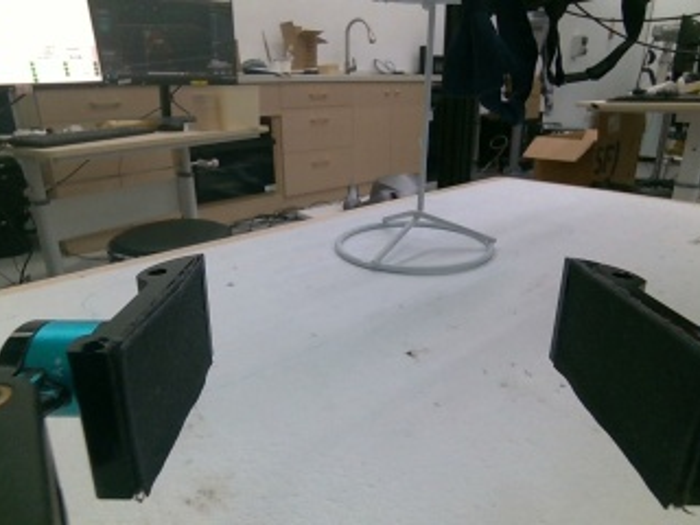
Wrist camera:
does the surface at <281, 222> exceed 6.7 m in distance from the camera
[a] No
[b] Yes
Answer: a
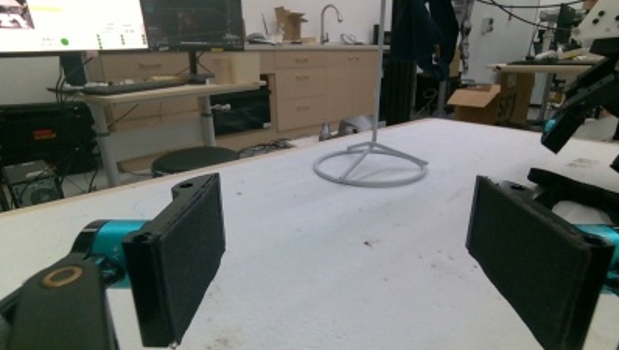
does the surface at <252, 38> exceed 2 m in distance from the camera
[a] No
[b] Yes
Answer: b
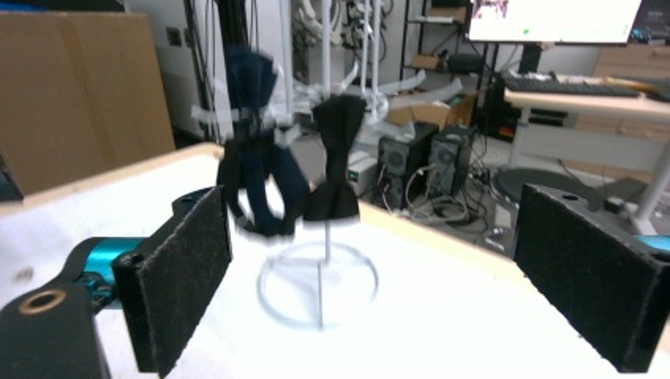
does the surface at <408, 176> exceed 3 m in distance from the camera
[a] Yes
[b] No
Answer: b
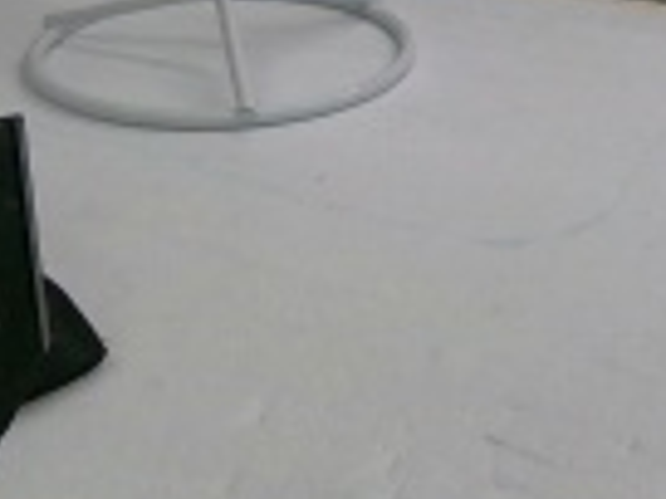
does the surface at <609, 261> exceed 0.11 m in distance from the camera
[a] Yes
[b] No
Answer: a
